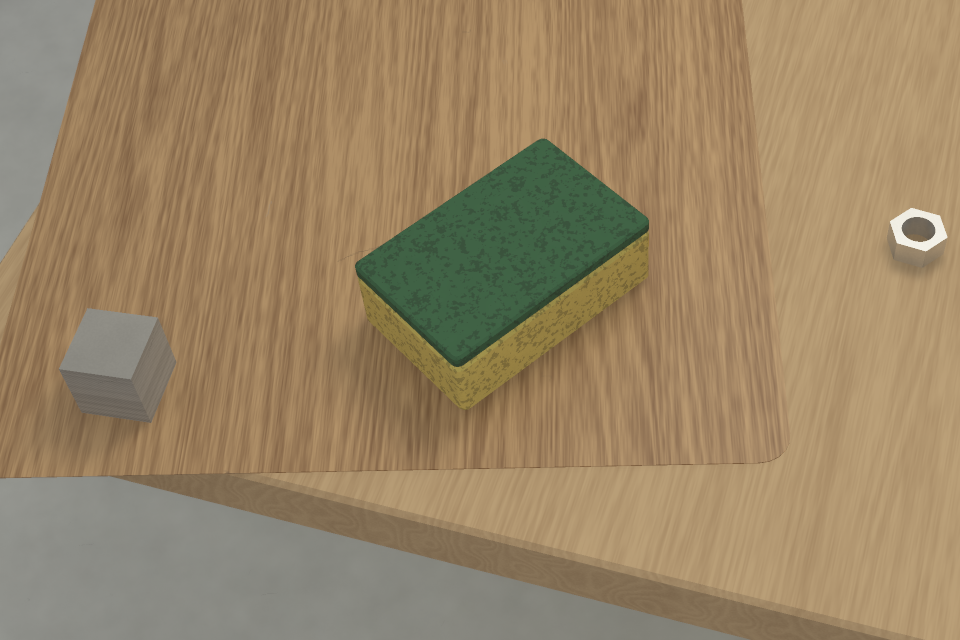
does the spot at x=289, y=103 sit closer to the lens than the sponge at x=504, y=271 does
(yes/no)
no

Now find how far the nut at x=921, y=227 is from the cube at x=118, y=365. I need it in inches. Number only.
12.2

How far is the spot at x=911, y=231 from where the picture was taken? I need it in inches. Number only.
23.2

